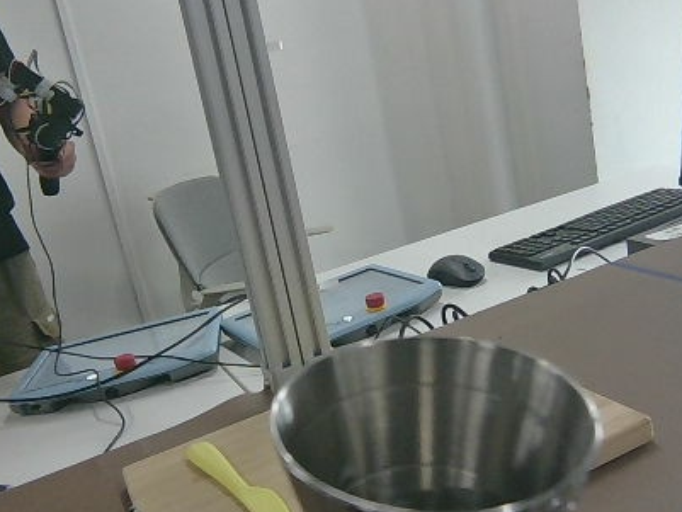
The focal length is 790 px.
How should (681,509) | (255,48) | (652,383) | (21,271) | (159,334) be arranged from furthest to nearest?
(21,271) → (159,334) → (255,48) → (652,383) → (681,509)

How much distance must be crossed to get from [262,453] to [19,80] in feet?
2.810

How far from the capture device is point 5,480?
93.5 centimetres

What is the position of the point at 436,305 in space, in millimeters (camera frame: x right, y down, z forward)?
(144, 75, 1190)

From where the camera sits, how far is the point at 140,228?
2.582 metres

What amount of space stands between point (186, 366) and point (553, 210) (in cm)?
86.3

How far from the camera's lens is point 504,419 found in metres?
0.185

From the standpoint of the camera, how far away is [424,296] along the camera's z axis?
1169mm

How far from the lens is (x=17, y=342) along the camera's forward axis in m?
1.597

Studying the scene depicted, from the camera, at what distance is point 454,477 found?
18.8cm

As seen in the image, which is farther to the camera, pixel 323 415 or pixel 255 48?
pixel 255 48

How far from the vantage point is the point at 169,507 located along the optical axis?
0.555 meters

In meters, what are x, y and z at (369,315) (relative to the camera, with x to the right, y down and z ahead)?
(0.042, 0.085, 1.130)

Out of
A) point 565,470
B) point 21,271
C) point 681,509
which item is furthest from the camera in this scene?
point 21,271

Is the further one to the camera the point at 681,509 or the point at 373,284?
the point at 373,284

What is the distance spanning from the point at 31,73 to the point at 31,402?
497 millimetres

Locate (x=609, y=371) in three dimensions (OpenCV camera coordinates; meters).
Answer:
(0.225, 0.097, 0.654)

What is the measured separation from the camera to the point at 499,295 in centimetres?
118.9

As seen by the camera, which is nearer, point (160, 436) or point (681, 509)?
point (681, 509)

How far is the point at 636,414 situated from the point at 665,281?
0.321 meters

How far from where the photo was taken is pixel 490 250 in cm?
142.2

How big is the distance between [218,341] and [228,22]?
0.613 metres

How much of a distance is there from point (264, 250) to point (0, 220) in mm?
1098
